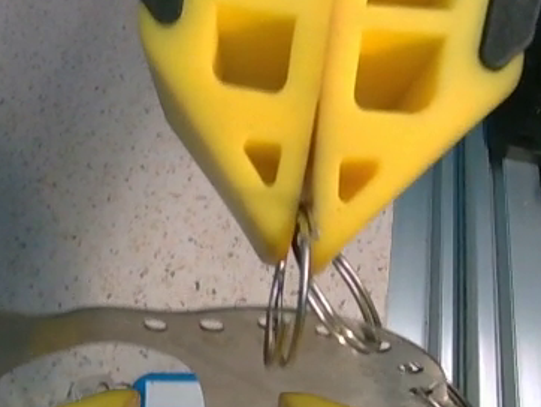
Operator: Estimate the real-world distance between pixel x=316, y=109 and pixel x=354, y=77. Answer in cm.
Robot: 0.6
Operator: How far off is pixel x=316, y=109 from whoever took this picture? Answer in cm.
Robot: 7.8
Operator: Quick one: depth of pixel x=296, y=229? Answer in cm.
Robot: 8.2
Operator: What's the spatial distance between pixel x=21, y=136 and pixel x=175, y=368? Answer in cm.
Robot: 17.1
